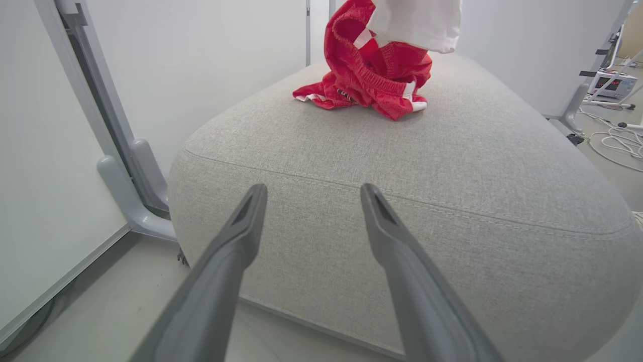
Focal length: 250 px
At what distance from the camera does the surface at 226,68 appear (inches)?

About 30.3 in from the camera.

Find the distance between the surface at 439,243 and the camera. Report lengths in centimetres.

Its depth is about 21.8 cm.

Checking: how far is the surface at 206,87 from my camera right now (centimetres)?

Estimated at 70.1 cm.

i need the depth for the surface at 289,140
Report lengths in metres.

That's 0.289 m.

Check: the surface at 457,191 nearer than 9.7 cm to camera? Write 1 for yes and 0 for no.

0

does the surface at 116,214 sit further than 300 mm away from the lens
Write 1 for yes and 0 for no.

1

